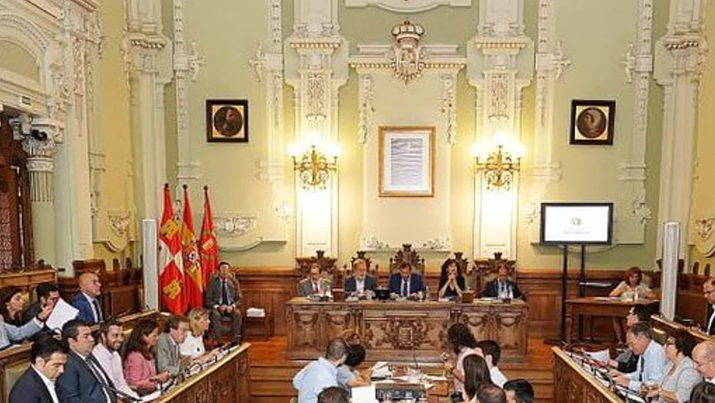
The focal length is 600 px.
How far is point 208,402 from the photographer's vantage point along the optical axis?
537cm

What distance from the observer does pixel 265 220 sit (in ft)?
34.3

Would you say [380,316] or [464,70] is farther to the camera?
[464,70]

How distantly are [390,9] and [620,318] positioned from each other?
6195 mm

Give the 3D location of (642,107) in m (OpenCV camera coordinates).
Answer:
(4.78, -1.57, 9.36)

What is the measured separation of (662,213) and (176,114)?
8.35m

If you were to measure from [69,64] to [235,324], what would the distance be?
415 centimetres

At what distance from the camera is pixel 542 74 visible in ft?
31.4

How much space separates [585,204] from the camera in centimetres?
909

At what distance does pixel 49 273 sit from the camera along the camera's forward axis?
7659mm

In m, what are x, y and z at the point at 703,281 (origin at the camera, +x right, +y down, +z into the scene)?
(5.14, 1.18, 8.21)

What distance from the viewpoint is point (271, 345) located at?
9.14m

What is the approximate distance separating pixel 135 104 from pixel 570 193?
7404mm

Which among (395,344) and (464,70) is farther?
(464,70)

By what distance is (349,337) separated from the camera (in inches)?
309

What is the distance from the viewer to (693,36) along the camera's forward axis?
887 cm

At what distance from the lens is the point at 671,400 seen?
4255 mm

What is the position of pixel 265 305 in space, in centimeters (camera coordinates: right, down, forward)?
(-146, 173, 1026)

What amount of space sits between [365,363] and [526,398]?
410 cm

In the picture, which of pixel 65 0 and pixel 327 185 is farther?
pixel 327 185

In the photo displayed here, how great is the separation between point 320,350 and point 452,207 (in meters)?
3.44
